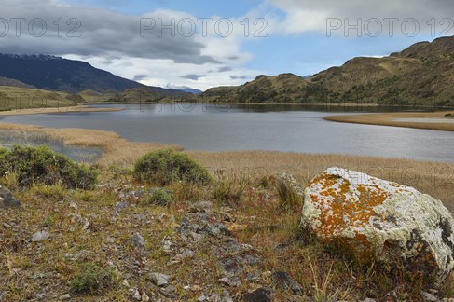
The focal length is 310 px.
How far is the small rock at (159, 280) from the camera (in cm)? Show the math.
Opposite edges: (147, 276), (168, 282)
Real size ≈ 39.7 cm
Size in pixels = √((168 - 147)² + (282 - 276)²) = 22 px
Distance = focal length · real size / size in pixels = 310 · 39.7 / 22 = 559.4 cm
